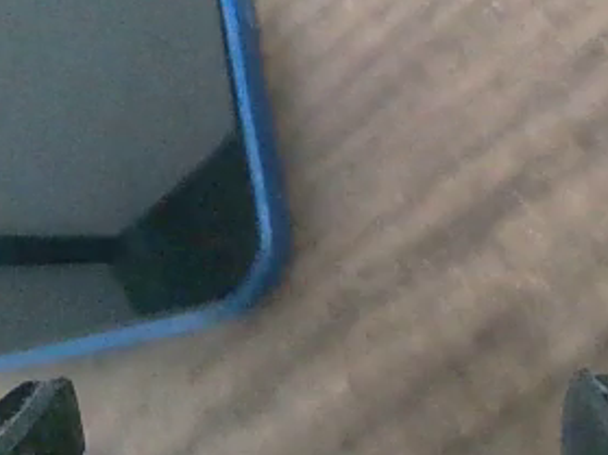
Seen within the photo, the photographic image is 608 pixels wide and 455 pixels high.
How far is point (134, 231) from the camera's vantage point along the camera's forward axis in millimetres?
130

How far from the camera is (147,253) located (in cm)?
12.9

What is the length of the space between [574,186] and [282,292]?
0.146ft

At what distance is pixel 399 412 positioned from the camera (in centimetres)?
11.8

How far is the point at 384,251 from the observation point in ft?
0.397

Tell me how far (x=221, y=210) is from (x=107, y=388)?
0.037 metres

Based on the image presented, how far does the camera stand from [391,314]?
12.0cm

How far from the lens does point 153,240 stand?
5.05 inches

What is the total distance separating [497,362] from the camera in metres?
0.113

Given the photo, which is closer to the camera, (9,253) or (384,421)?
(384,421)

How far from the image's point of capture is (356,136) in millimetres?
124

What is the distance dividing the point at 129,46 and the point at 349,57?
0.116 ft

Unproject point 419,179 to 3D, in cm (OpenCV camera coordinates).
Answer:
(1.6, -0.7, 11.9)

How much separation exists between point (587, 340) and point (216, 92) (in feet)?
0.200

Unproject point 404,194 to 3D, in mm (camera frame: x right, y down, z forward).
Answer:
(14, -5, 120)

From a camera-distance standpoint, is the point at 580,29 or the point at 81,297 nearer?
the point at 580,29

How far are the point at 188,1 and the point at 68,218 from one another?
3.9 centimetres

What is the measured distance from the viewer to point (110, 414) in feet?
0.457

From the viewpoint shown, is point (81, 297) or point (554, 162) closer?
point (554, 162)

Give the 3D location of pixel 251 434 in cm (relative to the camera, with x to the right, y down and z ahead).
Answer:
(-0.8, 3.0, 12.8)
